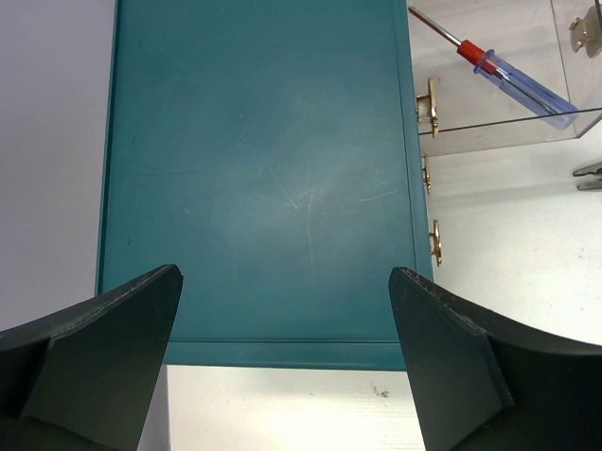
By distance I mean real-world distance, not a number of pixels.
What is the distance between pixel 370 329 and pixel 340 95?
14.5 cm

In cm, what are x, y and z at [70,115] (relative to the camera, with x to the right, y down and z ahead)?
(-29.3, -14.0, 46.6)

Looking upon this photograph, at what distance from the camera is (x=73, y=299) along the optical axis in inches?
16.81

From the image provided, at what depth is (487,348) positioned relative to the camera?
0.074m

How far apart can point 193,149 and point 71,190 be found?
0.911 ft

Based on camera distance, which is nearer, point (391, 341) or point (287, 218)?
point (391, 341)

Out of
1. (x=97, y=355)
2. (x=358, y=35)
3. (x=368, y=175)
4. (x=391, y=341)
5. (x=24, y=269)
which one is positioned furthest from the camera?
(x=24, y=269)

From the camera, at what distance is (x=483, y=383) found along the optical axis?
0.076 meters

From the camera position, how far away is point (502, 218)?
404 millimetres

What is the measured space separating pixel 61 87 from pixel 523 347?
1.826 feet

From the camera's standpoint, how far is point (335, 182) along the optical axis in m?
0.226

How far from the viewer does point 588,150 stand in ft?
1.280

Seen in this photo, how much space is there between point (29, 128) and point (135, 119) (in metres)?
0.218

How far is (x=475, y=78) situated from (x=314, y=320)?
0.381 metres

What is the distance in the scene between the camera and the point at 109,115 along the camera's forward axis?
29.2 centimetres

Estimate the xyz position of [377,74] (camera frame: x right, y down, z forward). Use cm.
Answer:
(4.7, -9.4, 23.1)

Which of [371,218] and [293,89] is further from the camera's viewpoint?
[293,89]

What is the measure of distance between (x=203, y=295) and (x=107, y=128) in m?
0.160

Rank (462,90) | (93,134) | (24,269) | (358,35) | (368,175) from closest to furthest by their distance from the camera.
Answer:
(368,175)
(358,35)
(24,269)
(462,90)
(93,134)

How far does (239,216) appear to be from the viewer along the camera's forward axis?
24.2cm

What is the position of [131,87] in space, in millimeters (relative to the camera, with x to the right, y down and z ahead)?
(-136, -110, 294)

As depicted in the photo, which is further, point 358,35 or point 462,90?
point 462,90

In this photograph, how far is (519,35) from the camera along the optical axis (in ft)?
1.424
